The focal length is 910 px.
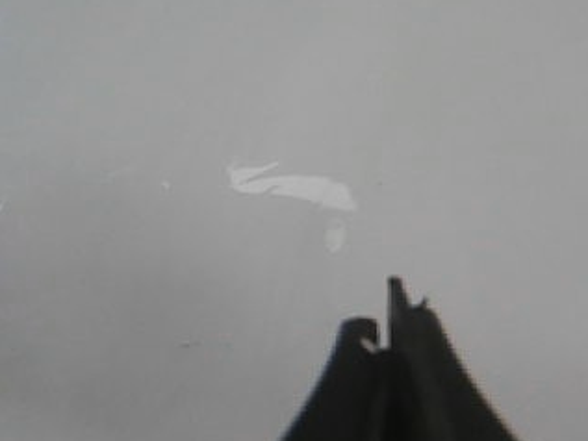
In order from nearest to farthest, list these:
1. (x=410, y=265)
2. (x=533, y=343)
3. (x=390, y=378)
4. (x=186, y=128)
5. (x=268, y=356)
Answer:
(x=390, y=378), (x=533, y=343), (x=410, y=265), (x=268, y=356), (x=186, y=128)

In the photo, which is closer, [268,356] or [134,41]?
[268,356]

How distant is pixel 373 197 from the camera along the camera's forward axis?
48.0 centimetres

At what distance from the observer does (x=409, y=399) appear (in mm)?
92

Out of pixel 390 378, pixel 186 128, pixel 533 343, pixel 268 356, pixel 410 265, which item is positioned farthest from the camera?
pixel 186 128

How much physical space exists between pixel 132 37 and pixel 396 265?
23.0 centimetres

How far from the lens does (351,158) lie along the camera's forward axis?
48.9 centimetres

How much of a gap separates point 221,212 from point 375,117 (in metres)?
0.107

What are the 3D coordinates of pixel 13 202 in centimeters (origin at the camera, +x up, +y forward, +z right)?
(1.2, 60.5, -17.7)

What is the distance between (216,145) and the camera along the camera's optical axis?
534 millimetres

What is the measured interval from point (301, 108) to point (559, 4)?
0.498 feet

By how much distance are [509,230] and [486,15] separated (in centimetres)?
11.3

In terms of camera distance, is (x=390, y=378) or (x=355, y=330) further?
(x=355, y=330)

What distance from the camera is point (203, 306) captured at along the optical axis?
20.70 inches

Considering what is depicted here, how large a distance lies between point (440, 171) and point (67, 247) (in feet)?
0.804

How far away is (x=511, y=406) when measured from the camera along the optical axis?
43.3 cm

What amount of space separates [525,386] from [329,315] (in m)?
0.109

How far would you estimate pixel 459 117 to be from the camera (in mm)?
461

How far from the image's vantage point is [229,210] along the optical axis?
524mm

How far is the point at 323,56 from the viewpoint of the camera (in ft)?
1.655

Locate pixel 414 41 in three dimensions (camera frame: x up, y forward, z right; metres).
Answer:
(0.095, 0.478, 0.064)

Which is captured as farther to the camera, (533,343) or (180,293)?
(180,293)

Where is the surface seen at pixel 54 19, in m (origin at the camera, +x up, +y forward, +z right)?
(0.132, 0.606, -0.156)
